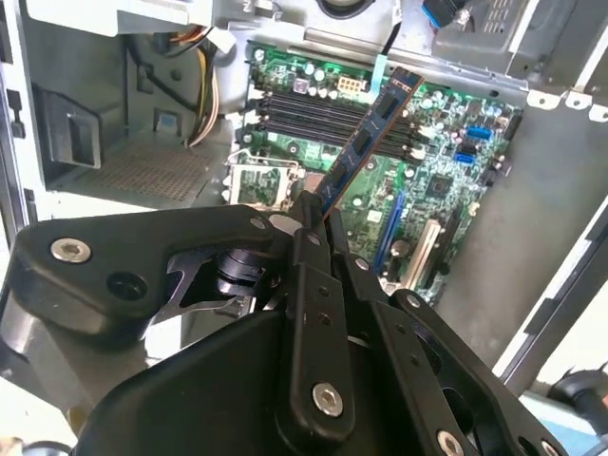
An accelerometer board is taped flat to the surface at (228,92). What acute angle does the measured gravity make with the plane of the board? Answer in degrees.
90

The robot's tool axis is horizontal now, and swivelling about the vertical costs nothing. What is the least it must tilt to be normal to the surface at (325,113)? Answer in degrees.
85

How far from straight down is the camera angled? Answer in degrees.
28

